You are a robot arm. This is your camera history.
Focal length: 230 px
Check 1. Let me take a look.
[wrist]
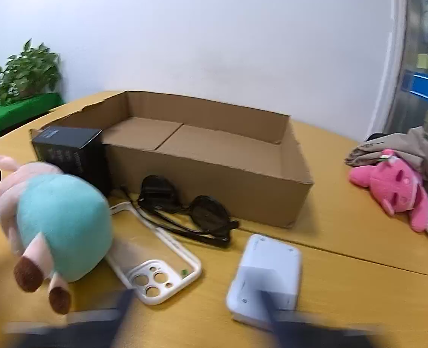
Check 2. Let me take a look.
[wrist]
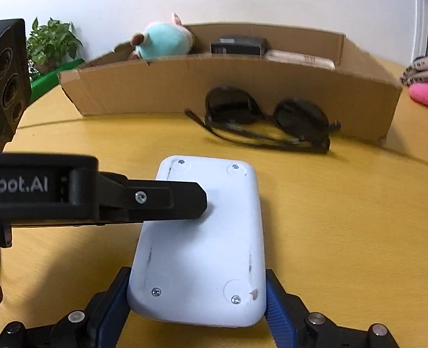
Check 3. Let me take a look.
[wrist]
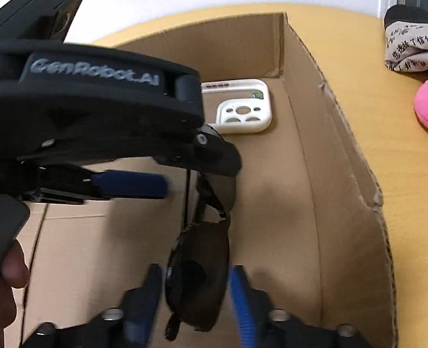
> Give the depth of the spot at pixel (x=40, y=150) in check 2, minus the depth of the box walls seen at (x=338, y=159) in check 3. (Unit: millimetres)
158 millimetres
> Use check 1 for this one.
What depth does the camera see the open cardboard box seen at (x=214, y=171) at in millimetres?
267 millimetres
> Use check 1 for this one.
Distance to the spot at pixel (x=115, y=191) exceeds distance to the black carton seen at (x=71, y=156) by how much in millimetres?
83 millimetres
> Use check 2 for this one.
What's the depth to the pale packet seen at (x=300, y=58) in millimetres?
447 millimetres
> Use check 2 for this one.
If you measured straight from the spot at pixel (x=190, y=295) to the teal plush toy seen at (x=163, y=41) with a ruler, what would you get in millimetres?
411 millimetres
